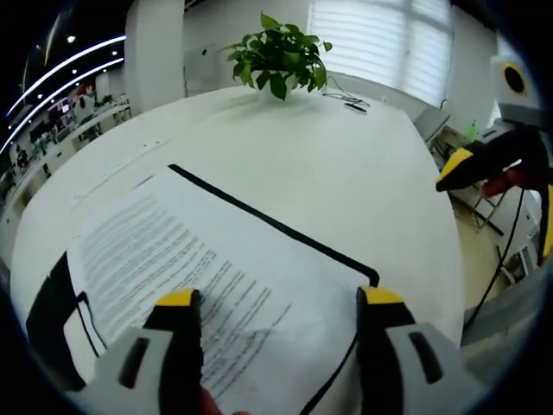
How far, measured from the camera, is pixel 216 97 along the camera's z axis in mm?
735

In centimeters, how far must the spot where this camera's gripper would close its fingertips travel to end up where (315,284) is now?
2.7

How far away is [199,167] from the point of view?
254 millimetres

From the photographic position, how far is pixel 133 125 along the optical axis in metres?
0.492

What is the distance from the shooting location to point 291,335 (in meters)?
0.098

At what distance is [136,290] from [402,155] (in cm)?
51.4

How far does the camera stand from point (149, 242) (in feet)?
0.471

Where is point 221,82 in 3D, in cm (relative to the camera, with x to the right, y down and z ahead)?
(-91.0, -200.0, 232.2)

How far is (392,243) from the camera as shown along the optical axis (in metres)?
0.167

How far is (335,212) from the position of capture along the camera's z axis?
0.198 meters

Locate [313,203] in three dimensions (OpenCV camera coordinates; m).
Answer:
(0.040, -0.004, 0.206)

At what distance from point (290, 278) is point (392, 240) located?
123 mm

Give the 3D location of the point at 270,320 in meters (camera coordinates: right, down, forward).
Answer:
(-0.006, 0.076, 0.106)

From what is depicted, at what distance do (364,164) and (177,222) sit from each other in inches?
11.49

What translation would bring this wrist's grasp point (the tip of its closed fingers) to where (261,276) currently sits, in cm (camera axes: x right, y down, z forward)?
(-1.6, -0.6, 1.5)

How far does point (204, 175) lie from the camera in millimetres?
239

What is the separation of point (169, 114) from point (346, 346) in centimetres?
77.9

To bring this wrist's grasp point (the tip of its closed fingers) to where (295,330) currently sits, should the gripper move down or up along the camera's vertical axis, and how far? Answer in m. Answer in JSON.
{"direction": "down", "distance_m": 0.023}

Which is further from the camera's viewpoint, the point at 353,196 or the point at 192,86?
the point at 192,86

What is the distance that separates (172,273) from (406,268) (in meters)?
0.217

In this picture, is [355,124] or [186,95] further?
[186,95]

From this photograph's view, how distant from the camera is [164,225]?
0.161 m

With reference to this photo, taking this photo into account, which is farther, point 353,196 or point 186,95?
point 186,95

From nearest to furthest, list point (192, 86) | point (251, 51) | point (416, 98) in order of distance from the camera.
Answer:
point (251, 51), point (416, 98), point (192, 86)

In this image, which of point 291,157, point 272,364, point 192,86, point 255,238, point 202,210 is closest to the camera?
point 272,364

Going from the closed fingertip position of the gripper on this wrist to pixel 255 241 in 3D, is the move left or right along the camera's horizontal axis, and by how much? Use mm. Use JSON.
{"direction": "left", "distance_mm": 23}
